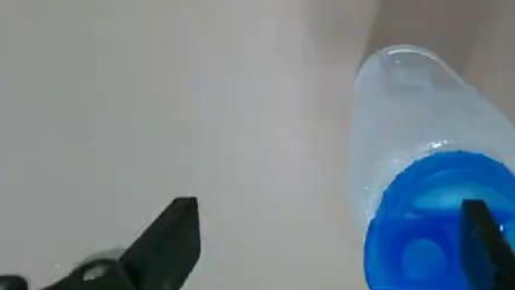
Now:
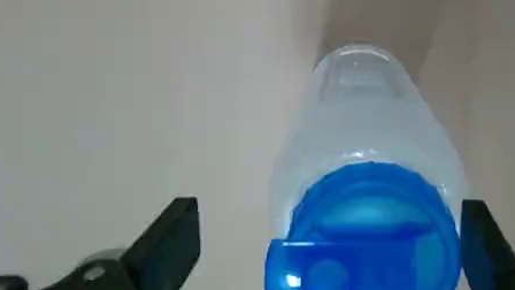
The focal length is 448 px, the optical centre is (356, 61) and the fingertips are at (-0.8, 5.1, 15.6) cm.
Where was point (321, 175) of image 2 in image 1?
[409, 162]
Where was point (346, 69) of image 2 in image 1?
[396, 67]
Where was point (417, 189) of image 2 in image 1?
[503, 176]
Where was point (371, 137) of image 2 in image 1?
[452, 129]
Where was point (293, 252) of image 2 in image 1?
[390, 231]
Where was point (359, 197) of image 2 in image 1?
[448, 182]
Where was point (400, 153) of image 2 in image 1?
[480, 143]
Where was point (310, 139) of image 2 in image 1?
[391, 132]
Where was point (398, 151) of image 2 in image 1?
[477, 141]
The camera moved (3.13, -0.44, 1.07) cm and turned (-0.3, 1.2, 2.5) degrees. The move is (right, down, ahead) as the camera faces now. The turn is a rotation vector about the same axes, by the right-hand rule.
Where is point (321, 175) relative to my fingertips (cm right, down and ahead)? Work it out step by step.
Same point in image 1: (409, 162)
Lens distortion: small
Corrected for the turn = (409, 162) rotated by (0.3, -1.2, -2.5) degrees = (404, 157)
Parallax in x = 404 - 321 = 83 px
Pixels from centre = 404 - 356 = 48 px
Depth = (focal length × move right - pixels from centre × move ahead) / parallax = (448 × 3.13 - 48 × 1.07) / 83 = (1402.24 - 51.36) / 83 = 1350.88 / 83 = 16.3 cm
Right of the camera = (x - centre x) × depth / focal length = (321 - 356) × 16.3 / 448 = -1.3 cm
Down from the camera = (y - centre y) × depth / focal length = (175 - 61) × 16.3 / 448 = 4.1 cm
Offset = (right, down, depth) - fingertips = (-1.3, 4.1, 16.3) - (-0.8, 5.1, 15.6) = (-0.5, -1.0, 0.7) cm
Between the fingers? maybe
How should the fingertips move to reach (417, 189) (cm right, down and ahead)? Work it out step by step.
Same point in image 1: (503, 176)
Lens distortion: small
Corrected for the turn = (503, 176) rotated by (0.3, -1.2, -2.5) degrees = (497, 166)
Parallax in x = 497 - 417 = 80 px
Pixels from centre = 497 - 356 = 141 px
Depth = (focal length × move right - pixels from centre × move ahead) / parallax = (448 × 3.13 - 141 × 1.07) / 80 = (1402.24 - 150.87) / 80 = 1251.37 / 80 = 15.6 cm
Right of the camera = (x - centre x) × depth / focal length = (417 - 356) × 15.6 / 448 = 2.1 cm
Down from the camera = (y - centre y) × depth / focal length = (189 - 61) × 15.6 / 448 = 4.5 cm
Offset = (right, down, depth) - fingertips = (2.1, 4.5, 15.6) - (-0.8, 5.1, 15.6) = (2.9, -0.6, 0.0) cm
Between the fingers? maybe
